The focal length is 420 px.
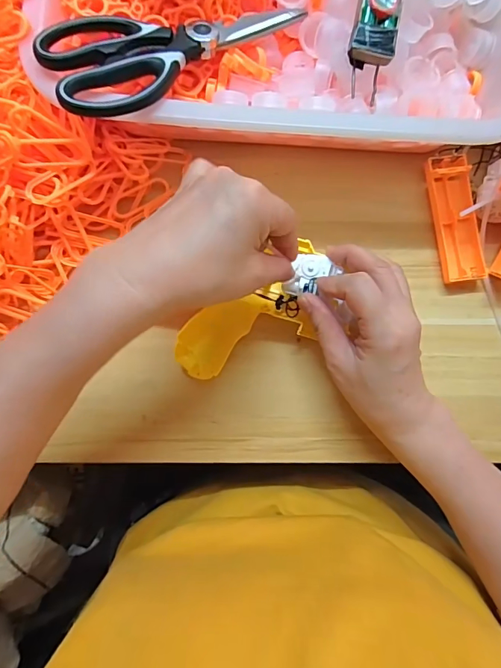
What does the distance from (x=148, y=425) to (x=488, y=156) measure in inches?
14.77

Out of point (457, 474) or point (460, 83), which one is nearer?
point (457, 474)

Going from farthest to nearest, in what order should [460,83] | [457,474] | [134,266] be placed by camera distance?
[460,83], [457,474], [134,266]

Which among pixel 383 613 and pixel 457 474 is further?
pixel 457 474

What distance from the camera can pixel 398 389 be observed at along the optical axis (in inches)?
11.21

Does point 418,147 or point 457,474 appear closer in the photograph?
point 457,474

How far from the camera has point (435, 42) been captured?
0.32 metres

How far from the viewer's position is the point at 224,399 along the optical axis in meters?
0.35

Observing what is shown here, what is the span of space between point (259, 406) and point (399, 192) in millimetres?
229

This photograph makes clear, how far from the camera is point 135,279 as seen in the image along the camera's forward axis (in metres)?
0.21

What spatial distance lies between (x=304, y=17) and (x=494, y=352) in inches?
12.43

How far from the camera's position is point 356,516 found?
33.8 centimetres

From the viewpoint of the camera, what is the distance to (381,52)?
0.928 feet

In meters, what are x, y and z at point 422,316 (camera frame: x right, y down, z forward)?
(0.149, -0.016, 0.359)

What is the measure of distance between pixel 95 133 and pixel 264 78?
15.0 cm

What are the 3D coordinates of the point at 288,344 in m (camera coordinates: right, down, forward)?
(0.033, 0.008, 0.355)

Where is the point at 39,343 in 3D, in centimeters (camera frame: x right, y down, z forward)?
(-10.3, 0.4, 21.4)

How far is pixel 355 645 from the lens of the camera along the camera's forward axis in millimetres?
219

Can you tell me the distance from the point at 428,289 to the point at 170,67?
26.5cm

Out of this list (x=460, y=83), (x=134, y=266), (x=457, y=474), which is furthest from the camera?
(x=460, y=83)

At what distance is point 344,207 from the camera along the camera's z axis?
386mm

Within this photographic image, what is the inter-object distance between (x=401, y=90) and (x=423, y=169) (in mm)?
72

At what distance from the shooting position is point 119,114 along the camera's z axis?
278 millimetres
